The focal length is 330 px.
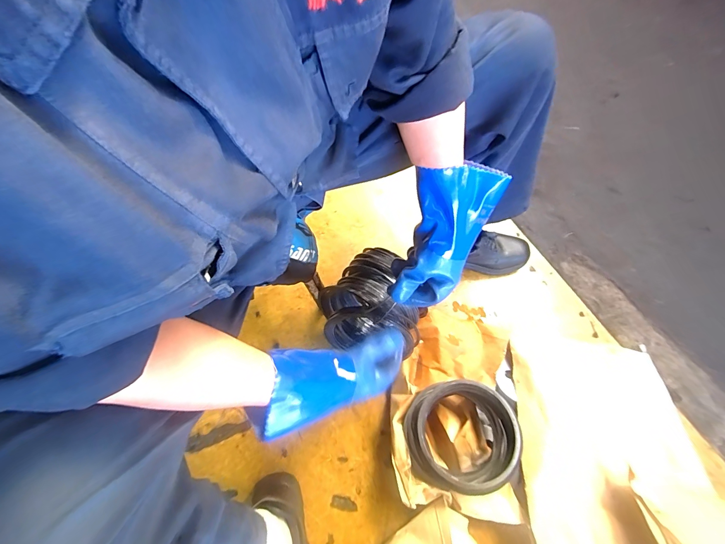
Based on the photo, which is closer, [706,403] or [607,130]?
[706,403]

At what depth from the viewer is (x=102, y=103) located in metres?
0.13

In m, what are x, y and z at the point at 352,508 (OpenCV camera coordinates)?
(-0.018, 0.442, 0.613)

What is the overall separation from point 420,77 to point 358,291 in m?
0.38

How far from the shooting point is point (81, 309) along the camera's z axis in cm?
15.0

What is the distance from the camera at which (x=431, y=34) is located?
0.27 m

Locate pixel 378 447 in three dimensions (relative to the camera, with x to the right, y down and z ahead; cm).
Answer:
(3.1, 34.6, 64.8)

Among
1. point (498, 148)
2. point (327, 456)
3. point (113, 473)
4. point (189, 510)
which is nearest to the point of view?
point (113, 473)

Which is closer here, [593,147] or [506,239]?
[506,239]

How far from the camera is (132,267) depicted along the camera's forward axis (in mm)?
144

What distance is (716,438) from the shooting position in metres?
0.67

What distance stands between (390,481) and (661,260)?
0.89 meters

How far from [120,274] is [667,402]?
0.94m

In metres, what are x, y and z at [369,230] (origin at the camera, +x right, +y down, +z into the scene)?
(0.018, -0.106, 0.833)

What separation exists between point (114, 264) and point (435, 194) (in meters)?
0.35

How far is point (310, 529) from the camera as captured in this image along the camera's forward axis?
598mm

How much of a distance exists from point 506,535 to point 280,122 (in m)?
0.74

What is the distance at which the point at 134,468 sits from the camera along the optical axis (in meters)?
0.25

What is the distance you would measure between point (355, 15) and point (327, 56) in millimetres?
31

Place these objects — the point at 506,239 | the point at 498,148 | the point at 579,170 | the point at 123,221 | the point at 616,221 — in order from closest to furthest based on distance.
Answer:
1. the point at 123,221
2. the point at 498,148
3. the point at 506,239
4. the point at 616,221
5. the point at 579,170

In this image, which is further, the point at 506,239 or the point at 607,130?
the point at 607,130

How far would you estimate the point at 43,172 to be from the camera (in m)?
0.11

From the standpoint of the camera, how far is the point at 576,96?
1008 millimetres
